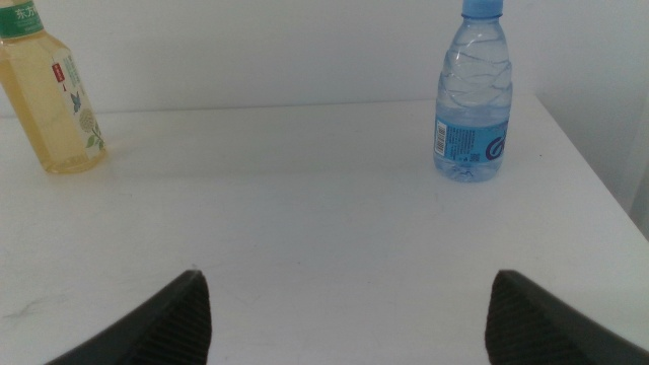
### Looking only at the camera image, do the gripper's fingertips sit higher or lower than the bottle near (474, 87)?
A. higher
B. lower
B. lower

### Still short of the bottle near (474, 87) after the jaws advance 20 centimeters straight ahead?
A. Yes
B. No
A. Yes

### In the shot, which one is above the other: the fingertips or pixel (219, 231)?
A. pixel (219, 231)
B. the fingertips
A. pixel (219, 231)

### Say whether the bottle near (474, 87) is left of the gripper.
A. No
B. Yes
A. No

